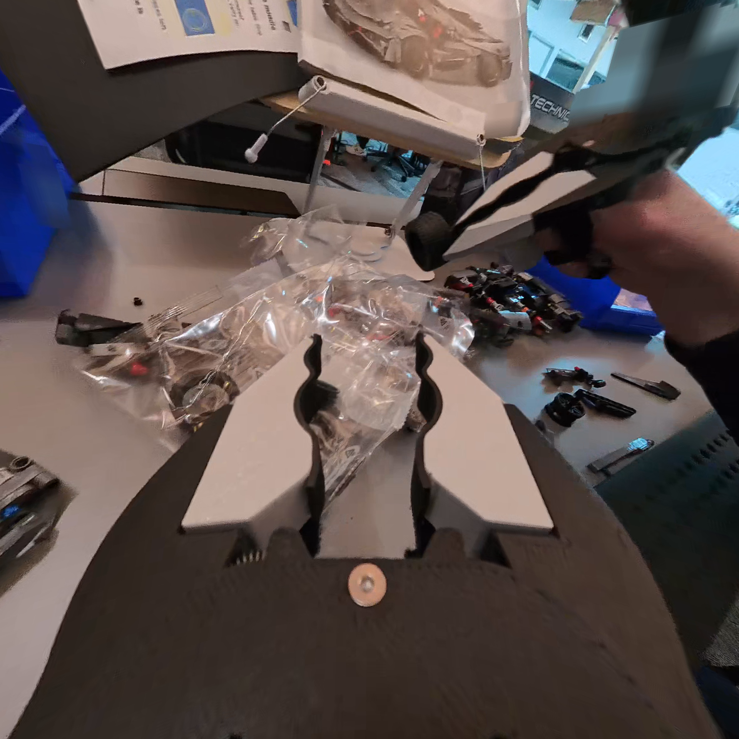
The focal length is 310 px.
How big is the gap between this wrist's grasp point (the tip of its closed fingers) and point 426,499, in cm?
9.3

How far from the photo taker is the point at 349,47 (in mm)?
285

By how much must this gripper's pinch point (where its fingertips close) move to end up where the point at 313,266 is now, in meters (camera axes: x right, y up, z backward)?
(-0.070, 0.113, -0.233)

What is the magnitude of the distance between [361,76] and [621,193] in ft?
0.836

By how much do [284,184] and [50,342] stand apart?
0.497 metres

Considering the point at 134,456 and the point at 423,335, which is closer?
the point at 423,335

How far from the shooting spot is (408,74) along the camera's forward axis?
314mm

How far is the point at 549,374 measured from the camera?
37.7cm

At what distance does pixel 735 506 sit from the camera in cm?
27.6

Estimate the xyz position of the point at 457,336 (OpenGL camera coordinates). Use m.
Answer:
(0.072, 0.027, -0.251)

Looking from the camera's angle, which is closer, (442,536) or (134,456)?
(442,536)

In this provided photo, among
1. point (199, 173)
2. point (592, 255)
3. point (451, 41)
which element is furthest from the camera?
point (199, 173)

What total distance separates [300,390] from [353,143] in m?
4.936

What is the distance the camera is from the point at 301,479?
2.77 inches

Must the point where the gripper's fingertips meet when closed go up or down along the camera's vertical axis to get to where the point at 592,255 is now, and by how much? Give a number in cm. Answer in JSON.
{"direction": "up", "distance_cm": 7.3}

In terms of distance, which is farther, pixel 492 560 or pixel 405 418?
pixel 405 418

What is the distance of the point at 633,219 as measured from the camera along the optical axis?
0.206m

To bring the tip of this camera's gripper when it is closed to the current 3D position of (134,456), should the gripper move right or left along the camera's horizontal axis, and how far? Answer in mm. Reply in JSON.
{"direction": "left", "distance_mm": 144}

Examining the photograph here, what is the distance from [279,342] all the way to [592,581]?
0.224 metres

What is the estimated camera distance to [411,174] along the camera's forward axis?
388.7 cm

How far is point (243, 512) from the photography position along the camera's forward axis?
0.063 meters

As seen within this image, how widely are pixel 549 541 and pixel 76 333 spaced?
0.268 m

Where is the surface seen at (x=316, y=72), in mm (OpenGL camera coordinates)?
(-48, 269, -281)

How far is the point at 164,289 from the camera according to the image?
0.299 m

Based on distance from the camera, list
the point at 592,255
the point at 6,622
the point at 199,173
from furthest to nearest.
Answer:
the point at 199,173, the point at 592,255, the point at 6,622

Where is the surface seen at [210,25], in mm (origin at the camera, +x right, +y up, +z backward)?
(-134, 290, -261)

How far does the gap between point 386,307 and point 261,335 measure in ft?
0.357
